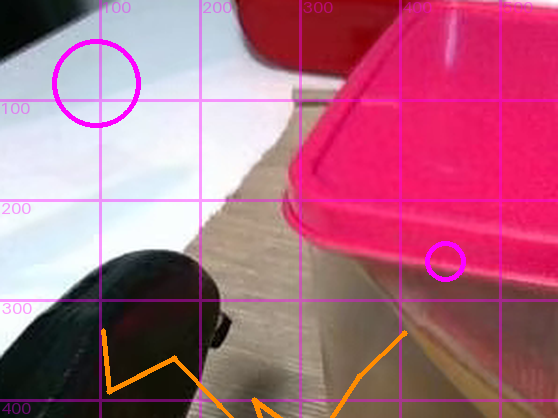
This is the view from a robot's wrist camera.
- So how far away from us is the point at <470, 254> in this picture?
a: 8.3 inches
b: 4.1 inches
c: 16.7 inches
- b
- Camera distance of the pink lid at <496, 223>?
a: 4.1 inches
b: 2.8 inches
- a
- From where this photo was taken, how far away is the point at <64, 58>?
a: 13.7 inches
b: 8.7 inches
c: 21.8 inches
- a
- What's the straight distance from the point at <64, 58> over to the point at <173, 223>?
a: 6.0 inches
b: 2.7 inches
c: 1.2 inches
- a
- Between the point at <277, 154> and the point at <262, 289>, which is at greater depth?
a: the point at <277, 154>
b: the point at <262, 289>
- a
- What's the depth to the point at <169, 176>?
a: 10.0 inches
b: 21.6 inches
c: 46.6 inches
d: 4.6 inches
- a
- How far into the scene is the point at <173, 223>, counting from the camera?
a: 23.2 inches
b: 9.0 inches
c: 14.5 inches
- b
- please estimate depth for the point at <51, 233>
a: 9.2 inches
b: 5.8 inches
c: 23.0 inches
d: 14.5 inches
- a
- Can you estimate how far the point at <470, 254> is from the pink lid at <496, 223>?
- 0.2 inches
